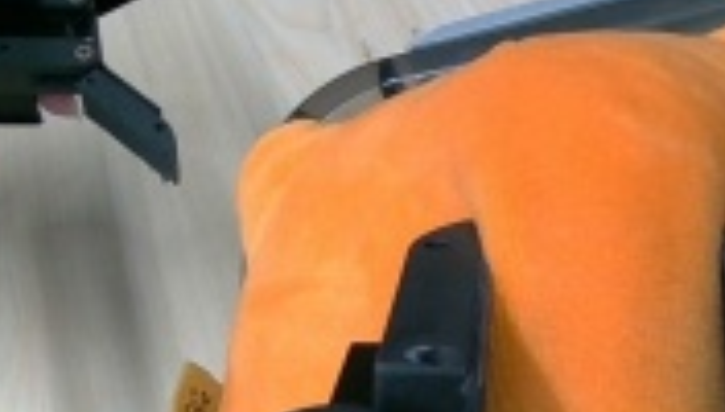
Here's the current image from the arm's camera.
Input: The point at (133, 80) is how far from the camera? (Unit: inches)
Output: 18.3 in
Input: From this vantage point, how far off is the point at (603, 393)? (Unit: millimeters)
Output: 83 mm
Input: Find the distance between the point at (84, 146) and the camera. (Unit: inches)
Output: 17.7 in
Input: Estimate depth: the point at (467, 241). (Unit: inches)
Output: 4.0 in
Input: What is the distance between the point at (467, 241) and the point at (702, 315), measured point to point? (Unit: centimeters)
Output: 2.7 cm
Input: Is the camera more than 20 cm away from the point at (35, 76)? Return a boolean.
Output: true
